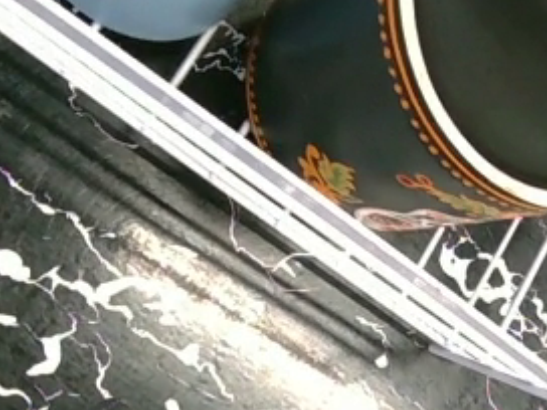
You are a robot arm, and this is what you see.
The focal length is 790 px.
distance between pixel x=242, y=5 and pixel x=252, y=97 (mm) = 38
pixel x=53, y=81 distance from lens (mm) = 298
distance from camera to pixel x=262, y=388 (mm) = 309
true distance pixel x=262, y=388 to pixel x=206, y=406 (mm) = 24
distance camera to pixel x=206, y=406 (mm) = 301
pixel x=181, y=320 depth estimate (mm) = 302
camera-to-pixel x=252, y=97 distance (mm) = 316
